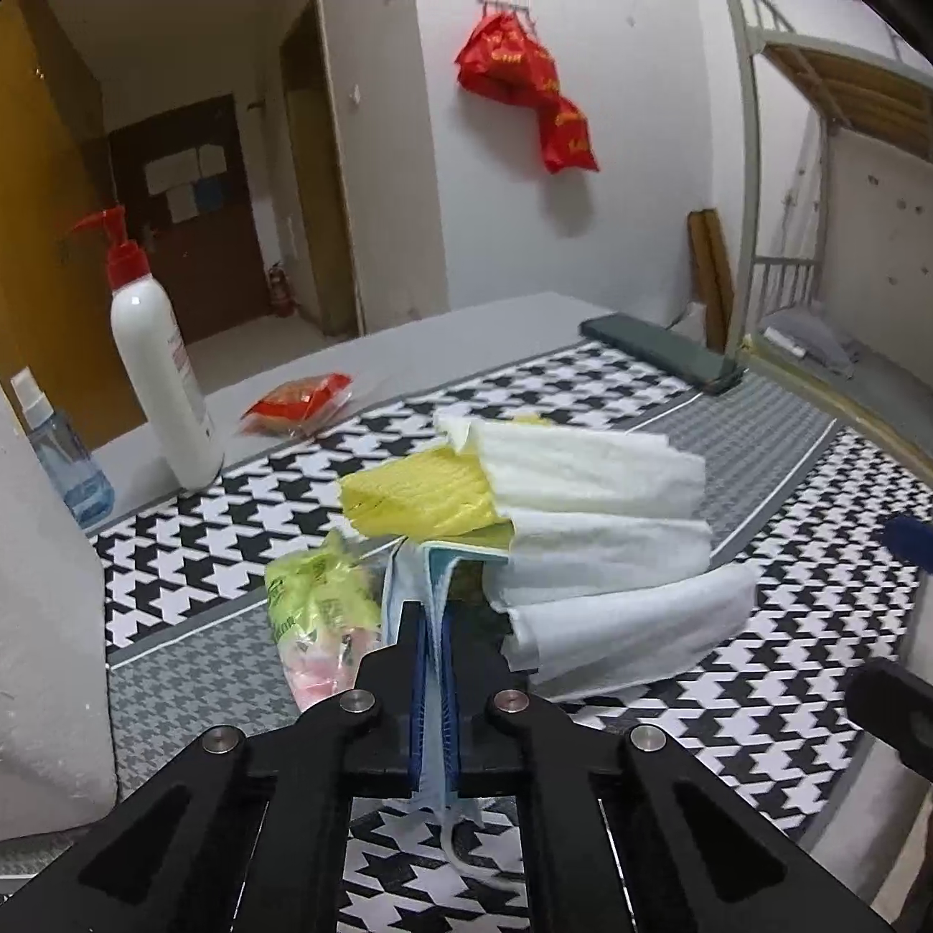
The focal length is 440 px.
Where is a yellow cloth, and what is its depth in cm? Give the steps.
Pixel: (421, 499)
Edge pixels: (349, 520), (488, 479)
Size in pixels = √((488 − 349)² + (520 − 479)²) = 145 px
Physical size ≈ 4.7 cm
Distance = focal length × physical size / size in pixels = 440 × 4.7 / 145 = 14.3 cm
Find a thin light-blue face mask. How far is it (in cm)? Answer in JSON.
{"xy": [400, 582], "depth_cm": 12.7}
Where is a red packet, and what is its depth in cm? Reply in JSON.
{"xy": [299, 406], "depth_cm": 30.3}
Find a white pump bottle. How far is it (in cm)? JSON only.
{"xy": [163, 381], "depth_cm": 22.7}
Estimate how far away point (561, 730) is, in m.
0.069
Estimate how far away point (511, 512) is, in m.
0.124
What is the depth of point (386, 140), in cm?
112.8
